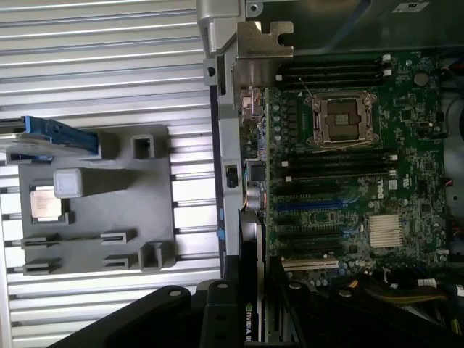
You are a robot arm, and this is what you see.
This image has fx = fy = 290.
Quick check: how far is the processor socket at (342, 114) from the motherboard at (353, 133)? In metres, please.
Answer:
0.031 m
